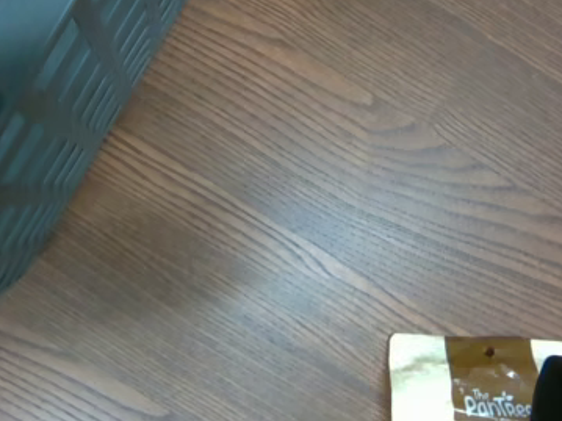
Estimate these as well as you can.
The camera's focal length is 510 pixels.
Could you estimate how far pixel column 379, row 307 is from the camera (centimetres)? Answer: That's 39.7cm.
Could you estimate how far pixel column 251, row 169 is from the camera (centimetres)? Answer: That's 38.5cm.
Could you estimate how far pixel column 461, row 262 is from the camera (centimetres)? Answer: That's 40.6cm.
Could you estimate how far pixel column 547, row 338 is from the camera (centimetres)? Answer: That's 41.5cm.
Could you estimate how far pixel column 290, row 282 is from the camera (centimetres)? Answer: That's 38.8cm.
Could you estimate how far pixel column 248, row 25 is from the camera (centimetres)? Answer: That's 38.6cm.
